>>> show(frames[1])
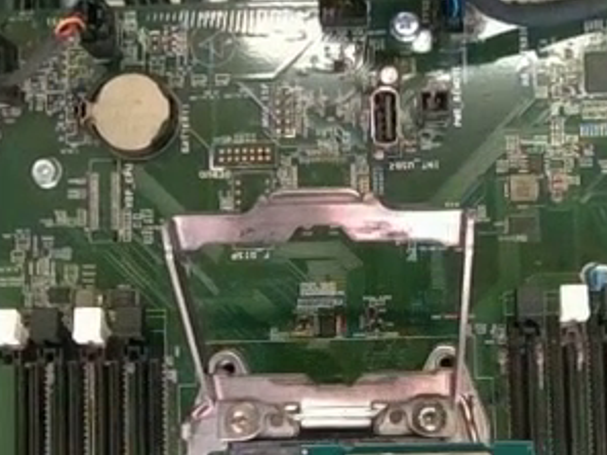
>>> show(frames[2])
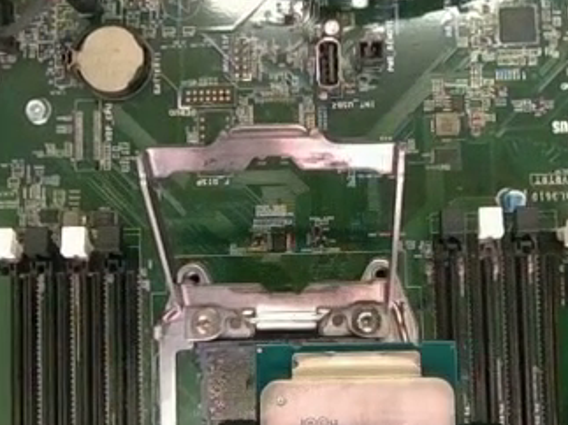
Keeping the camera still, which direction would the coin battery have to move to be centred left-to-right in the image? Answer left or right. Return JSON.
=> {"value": "right"}
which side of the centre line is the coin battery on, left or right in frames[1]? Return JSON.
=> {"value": "left"}
